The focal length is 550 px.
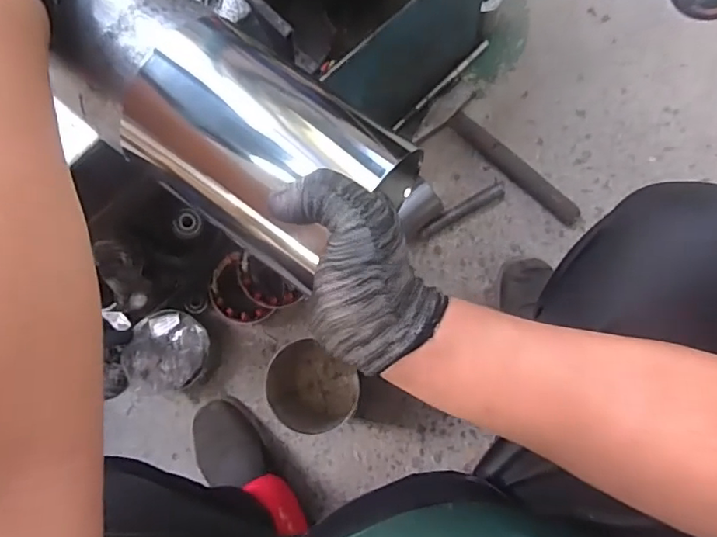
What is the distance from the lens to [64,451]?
215mm

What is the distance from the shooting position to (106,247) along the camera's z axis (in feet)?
2.453

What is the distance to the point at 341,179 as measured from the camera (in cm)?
28.7

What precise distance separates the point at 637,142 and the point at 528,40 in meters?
0.232

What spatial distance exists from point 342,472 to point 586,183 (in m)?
0.571

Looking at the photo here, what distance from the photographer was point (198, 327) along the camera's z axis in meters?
0.849

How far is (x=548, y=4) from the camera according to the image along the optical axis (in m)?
0.872

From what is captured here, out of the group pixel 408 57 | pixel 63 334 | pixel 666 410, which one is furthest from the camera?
pixel 408 57

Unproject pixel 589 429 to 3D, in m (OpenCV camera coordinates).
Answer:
(0.122, 0.085, 0.294)

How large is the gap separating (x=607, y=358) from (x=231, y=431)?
0.637 metres

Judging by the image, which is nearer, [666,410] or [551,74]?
[666,410]

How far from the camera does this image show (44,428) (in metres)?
0.210

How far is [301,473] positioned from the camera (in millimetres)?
842

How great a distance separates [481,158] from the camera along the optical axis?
858 millimetres

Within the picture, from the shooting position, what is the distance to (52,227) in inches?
9.84

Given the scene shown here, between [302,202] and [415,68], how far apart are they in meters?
0.578

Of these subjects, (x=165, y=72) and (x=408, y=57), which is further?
(x=408, y=57)

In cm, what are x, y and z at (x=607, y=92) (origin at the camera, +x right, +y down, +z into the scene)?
(38.3, -27.0, 85.0)

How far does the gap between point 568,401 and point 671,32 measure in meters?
0.758

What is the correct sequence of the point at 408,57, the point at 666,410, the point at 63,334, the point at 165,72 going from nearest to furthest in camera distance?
the point at 63,334
the point at 666,410
the point at 165,72
the point at 408,57

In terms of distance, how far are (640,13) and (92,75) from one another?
0.814m

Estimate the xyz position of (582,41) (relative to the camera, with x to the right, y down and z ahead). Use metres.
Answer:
(0.349, -0.355, 0.865)

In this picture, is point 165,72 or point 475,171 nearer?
point 165,72
